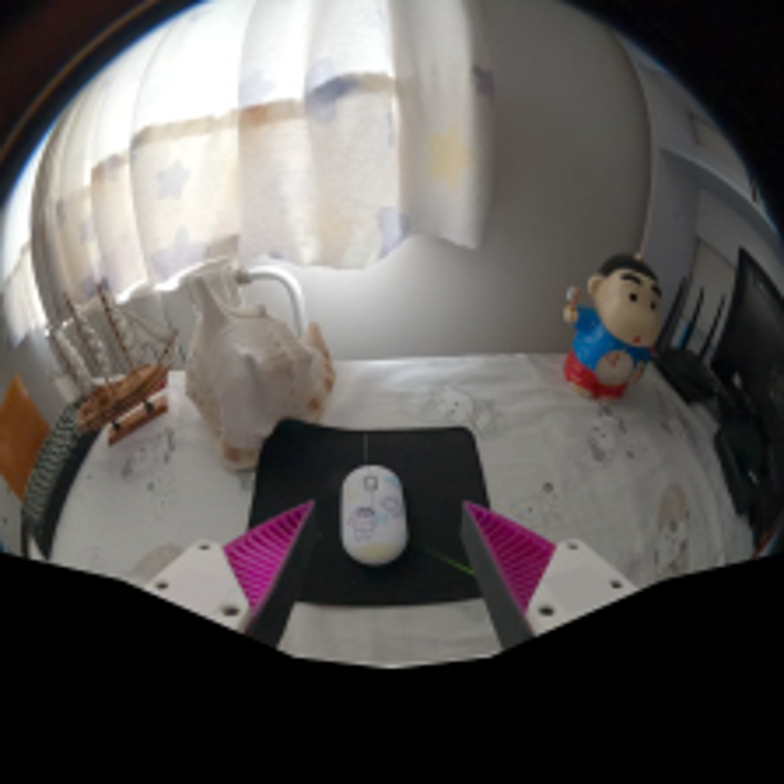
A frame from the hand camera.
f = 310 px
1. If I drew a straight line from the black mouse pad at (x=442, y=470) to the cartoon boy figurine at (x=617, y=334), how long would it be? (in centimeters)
28.7 cm
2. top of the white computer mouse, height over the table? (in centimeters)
2.8 cm
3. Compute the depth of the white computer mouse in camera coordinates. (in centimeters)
26.0 cm
